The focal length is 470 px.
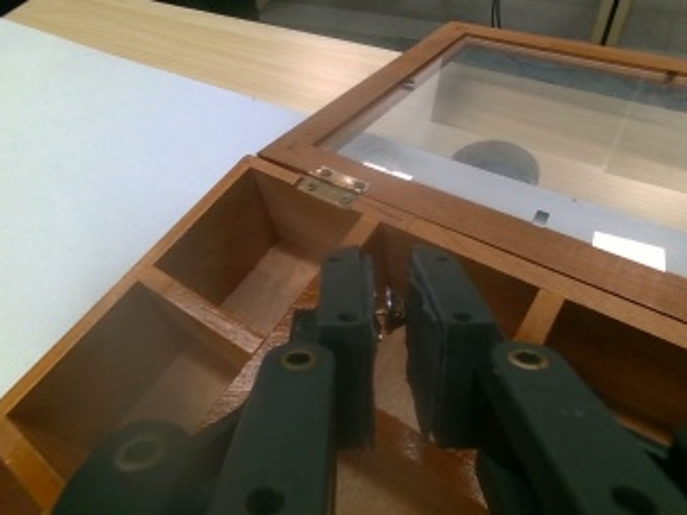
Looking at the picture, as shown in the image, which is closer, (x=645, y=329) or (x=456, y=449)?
(x=456, y=449)

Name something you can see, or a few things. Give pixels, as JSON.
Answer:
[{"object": "glass lid", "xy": [587, 138]}]

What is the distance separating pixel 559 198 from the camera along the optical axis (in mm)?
220

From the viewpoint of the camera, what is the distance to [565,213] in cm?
21.2

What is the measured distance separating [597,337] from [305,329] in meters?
0.101

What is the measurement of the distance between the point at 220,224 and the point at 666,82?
0.781 ft

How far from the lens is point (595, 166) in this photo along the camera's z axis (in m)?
0.237

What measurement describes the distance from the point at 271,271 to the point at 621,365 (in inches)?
5.63

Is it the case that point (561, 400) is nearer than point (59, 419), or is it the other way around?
point (561, 400)

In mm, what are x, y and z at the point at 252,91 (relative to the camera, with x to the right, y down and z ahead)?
(-66, -120, 336)

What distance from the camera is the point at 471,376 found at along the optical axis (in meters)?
0.076

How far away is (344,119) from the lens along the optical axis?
215mm

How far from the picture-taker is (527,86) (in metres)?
0.273

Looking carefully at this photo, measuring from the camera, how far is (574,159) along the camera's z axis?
241 mm

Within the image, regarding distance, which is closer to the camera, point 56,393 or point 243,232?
point 56,393

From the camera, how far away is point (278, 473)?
5.0 cm

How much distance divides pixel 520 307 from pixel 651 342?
0.036 meters

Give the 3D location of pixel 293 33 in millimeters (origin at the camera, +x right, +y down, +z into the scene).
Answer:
(-41, -181, 374)
